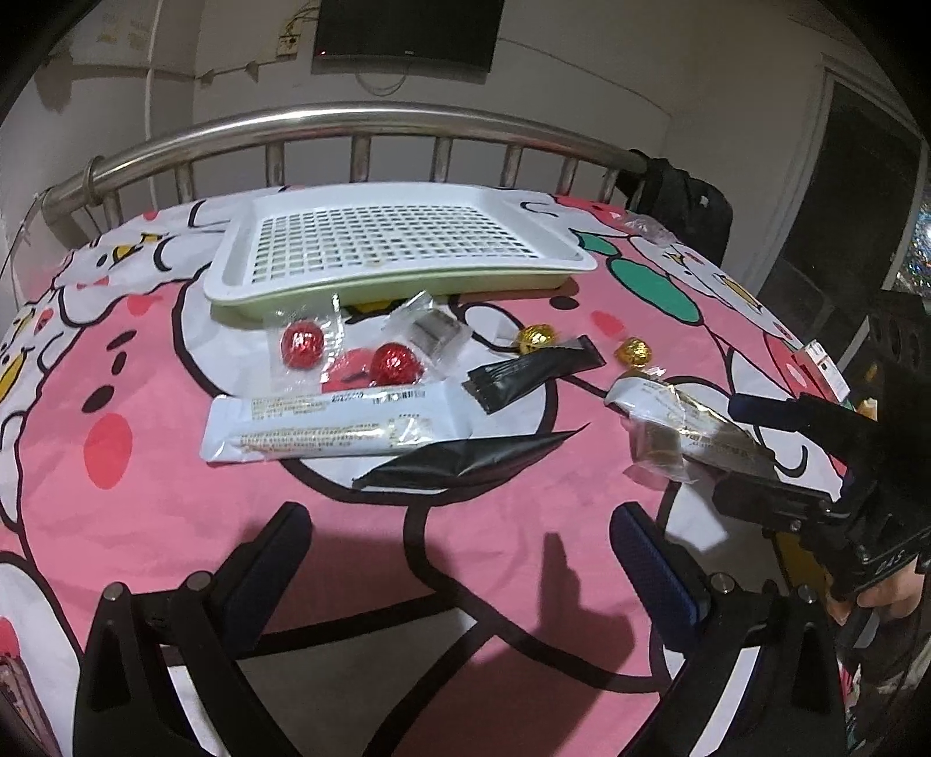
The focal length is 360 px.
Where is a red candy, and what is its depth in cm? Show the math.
Pixel: (395, 366)
Endpoints: (370, 364), (421, 364)
Apparent span = 421 - 370 = 51 px
True span ≈ 2.7 cm
Distance = focal length · true span / apparent span = 360 · 2.7 / 51 = 19.1 cm
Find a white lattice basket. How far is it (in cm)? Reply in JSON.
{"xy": [370, 243], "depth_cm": 29.7}
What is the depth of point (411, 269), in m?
0.216
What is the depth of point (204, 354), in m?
0.179
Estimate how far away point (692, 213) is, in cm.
73.6
